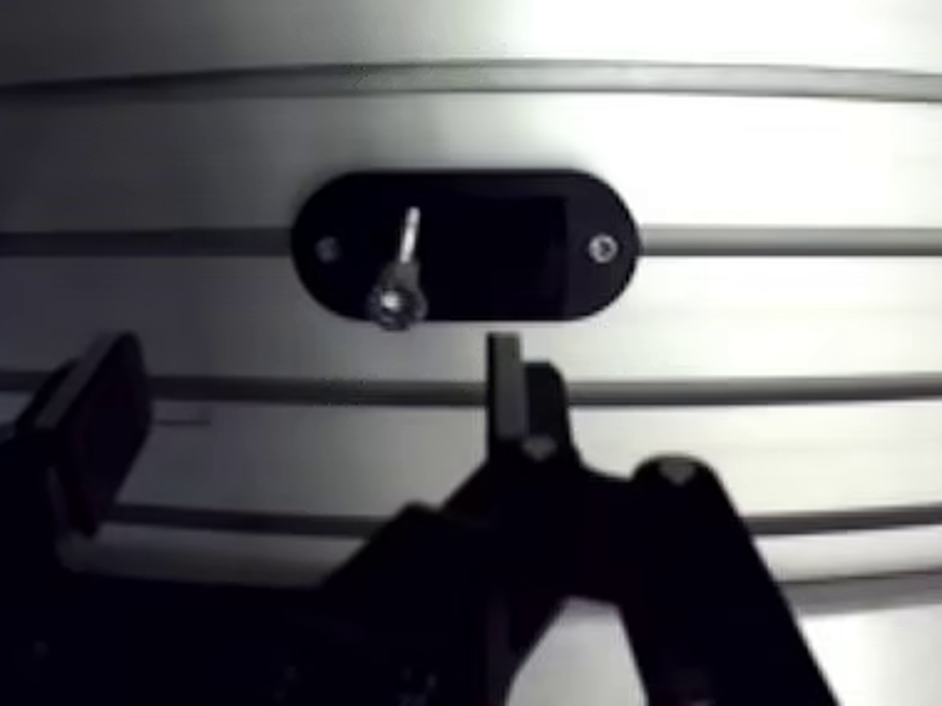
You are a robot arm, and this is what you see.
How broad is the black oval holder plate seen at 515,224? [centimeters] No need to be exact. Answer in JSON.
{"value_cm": 4}

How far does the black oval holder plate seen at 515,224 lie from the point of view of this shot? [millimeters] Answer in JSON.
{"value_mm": 276}

